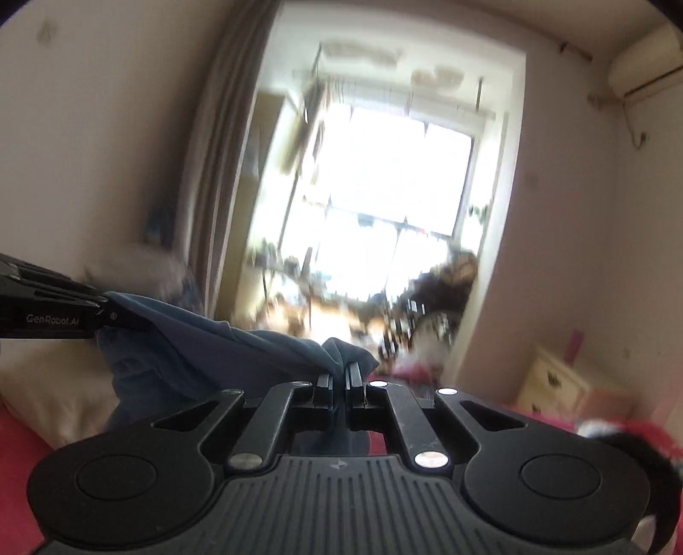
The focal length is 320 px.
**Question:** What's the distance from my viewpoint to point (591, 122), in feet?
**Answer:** 4.8 ft

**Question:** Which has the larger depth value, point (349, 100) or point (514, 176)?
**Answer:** point (349, 100)

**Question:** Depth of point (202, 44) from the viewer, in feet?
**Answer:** 4.5 ft

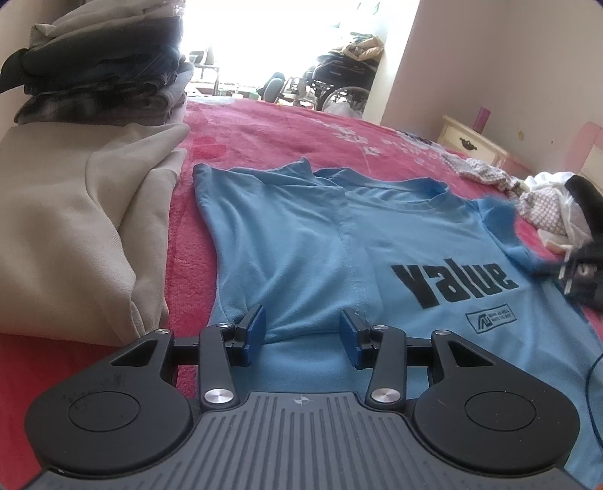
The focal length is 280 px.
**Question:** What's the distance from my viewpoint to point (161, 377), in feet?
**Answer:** 0.2 ft

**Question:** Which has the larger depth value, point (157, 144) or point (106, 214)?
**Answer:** point (157, 144)

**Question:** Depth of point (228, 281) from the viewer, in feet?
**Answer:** 0.5 ft

